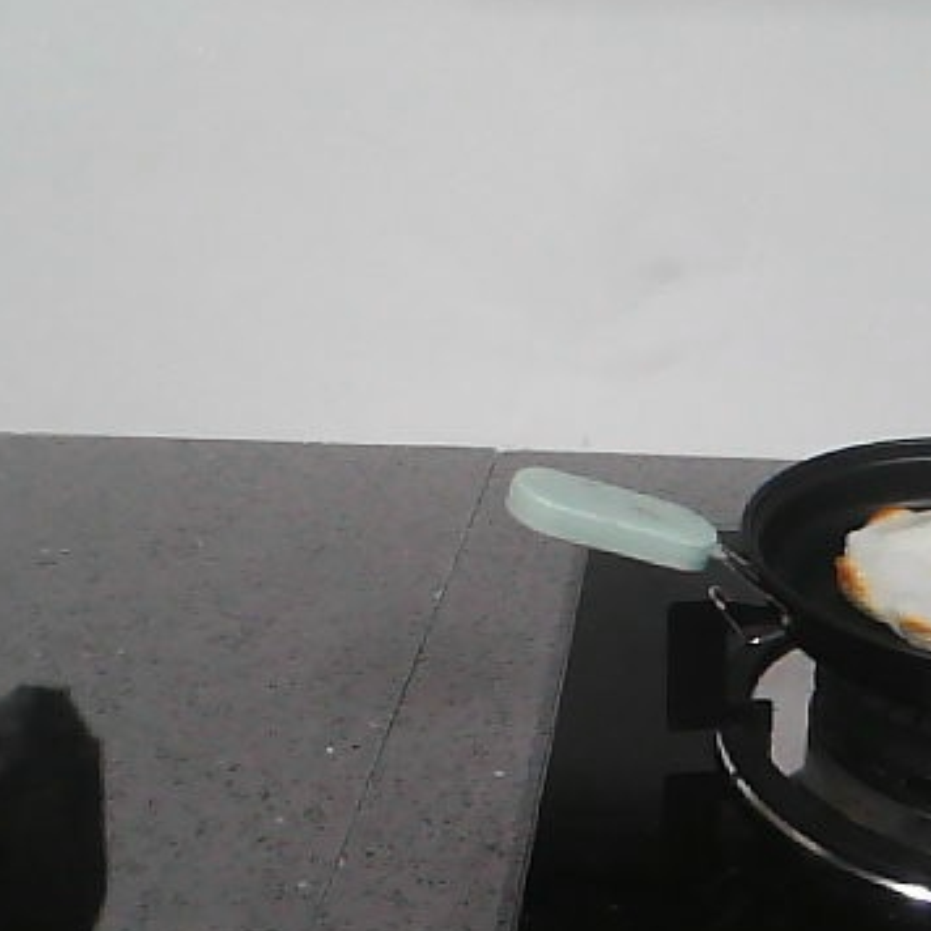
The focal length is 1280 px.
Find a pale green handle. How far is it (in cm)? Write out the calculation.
Position in the image: (563, 506)
Endpoints: (511, 490), (715, 549)
Span in pixels = √((715 − 511)² + (549 − 490)²) = 212 px
Physical span ≈ 6.4 cm
Depth = focal length × physical span ÷ span in pixels = 1280 × 6.4 ÷ 212 = 38.6 cm
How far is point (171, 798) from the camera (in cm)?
43.3
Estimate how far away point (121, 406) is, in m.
0.725
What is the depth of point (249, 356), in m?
0.706
